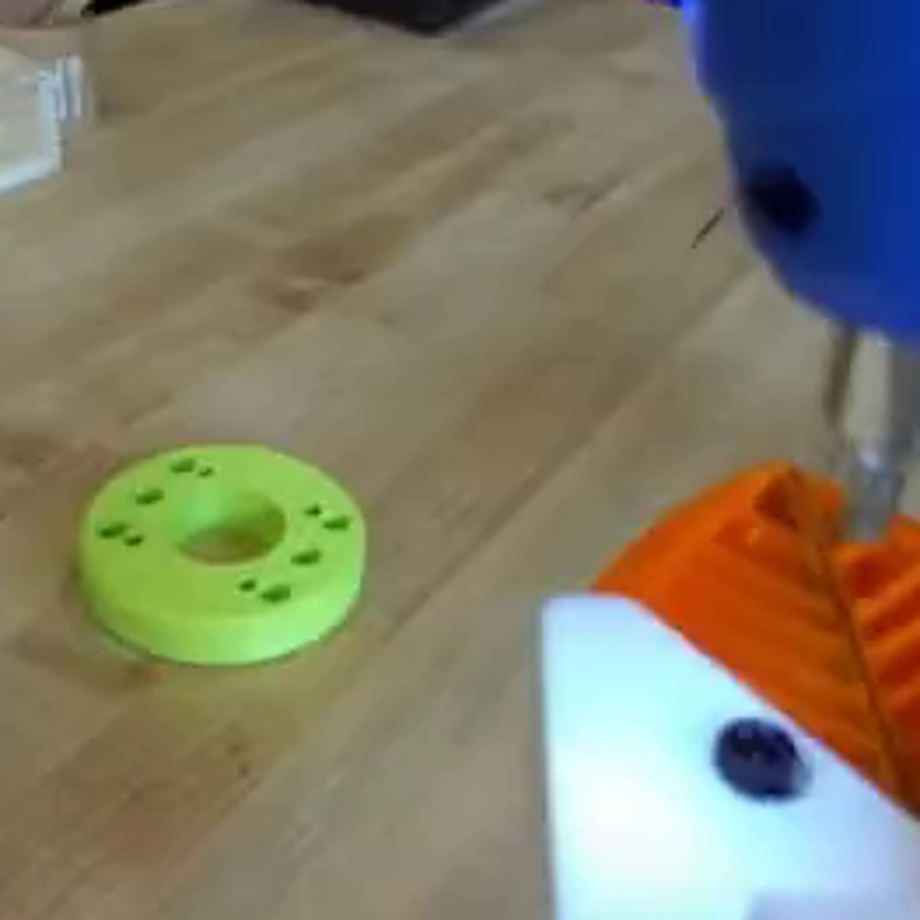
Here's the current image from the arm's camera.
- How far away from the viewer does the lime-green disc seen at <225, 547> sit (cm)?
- Looks like 42.0 cm.
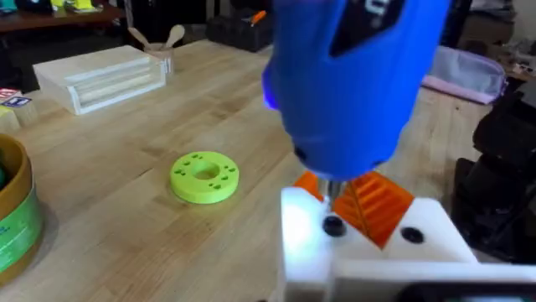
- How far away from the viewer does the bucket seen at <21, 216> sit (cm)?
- Looks like 27.0 cm.
